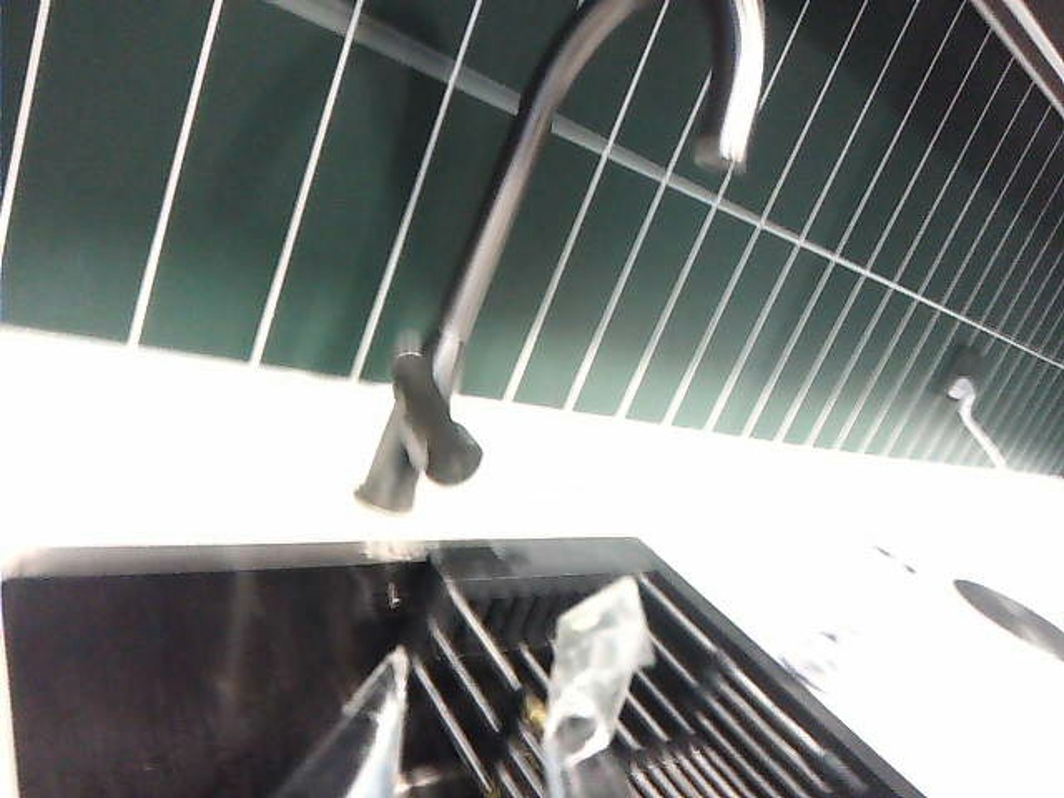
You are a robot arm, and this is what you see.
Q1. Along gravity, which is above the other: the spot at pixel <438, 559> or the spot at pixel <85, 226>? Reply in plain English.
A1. The one that's higher is the spot at pixel <85, 226>.

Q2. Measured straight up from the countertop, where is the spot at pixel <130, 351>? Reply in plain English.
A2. Relative to the countertop, the height of the spot at pixel <130, 351> is 5.8 centimetres.

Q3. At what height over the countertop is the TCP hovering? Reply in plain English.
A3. The fingertips are 20.3 centimetres off the countertop.

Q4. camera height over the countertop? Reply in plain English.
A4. The lens's height over the countertop is 26.7 centimetres.

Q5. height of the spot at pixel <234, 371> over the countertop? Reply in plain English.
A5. Measured up from the countertop, the spot at pixel <234, 371> is at 5.4 centimetres.

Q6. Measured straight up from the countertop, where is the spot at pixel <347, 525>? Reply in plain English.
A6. The spot at pixel <347, 525> is 0.0 centimetres above the countertop.

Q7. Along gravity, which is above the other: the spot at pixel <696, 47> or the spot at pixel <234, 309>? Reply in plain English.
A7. Of the spot at pixel <696, 47> and the spot at pixel <234, 309>, the spot at pixel <696, 47> is higher.

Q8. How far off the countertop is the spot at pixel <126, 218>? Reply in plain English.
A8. Relative to the countertop, the height of the spot at pixel <126, 218> is 14.2 centimetres.

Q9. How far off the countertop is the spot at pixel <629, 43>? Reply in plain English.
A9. Measured up from the countertop, the spot at pixel <629, 43> is at 36.9 centimetres.

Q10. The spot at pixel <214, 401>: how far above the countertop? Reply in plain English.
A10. The spot at pixel <214, 401> is 3.5 centimetres above the countertop.

